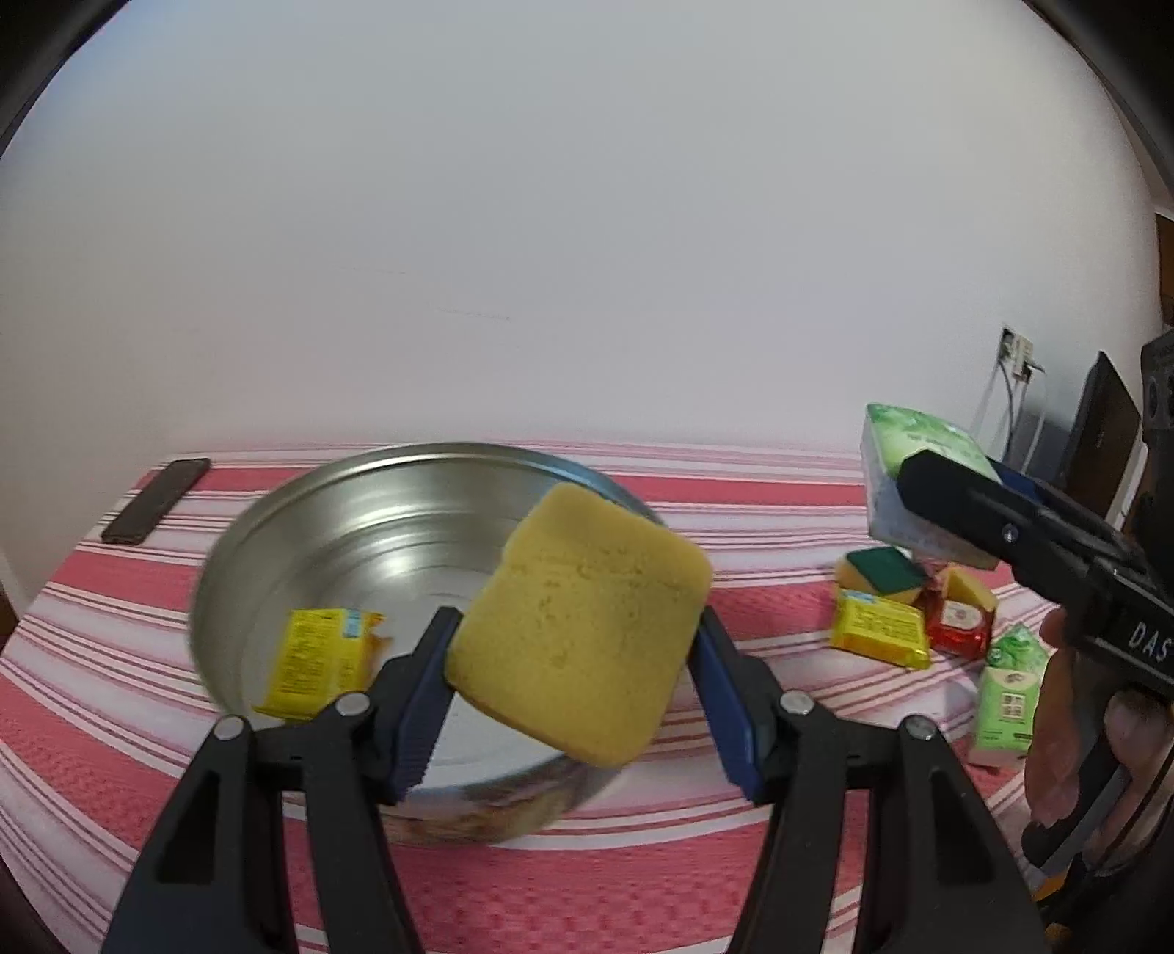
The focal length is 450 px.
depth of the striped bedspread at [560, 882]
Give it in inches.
5.2

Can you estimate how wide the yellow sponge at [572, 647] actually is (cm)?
5.5

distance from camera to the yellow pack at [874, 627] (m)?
0.250

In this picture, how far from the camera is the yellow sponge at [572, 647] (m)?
0.111

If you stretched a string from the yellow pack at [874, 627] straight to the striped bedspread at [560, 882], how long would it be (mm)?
249

